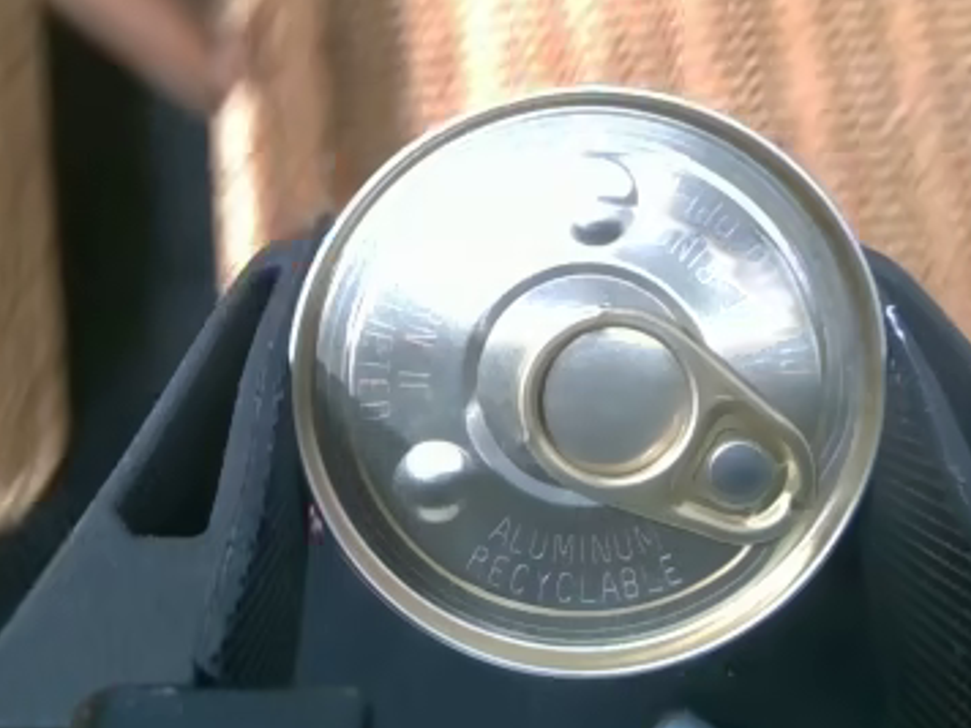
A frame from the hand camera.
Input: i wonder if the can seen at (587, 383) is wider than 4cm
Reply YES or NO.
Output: YES
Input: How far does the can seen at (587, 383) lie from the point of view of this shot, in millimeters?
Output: about 101mm
